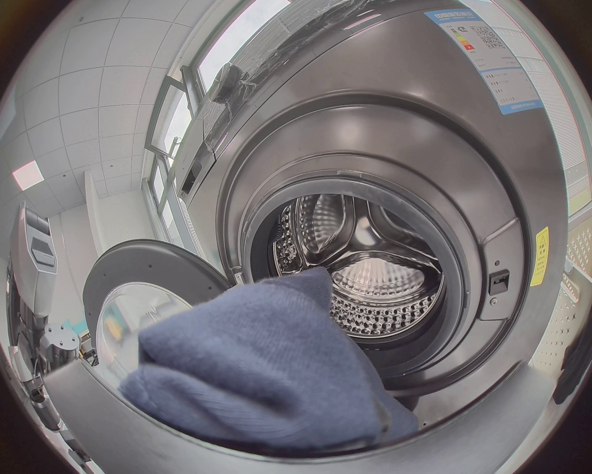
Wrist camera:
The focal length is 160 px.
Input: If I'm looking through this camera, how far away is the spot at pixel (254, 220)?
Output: 8 inches
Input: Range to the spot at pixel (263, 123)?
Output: 6 inches
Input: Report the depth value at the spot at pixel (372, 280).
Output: 17 inches
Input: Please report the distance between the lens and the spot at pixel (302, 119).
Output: 5 inches
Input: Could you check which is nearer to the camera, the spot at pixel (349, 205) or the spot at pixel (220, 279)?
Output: the spot at pixel (220, 279)
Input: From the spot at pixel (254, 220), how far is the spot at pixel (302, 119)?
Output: 5 inches
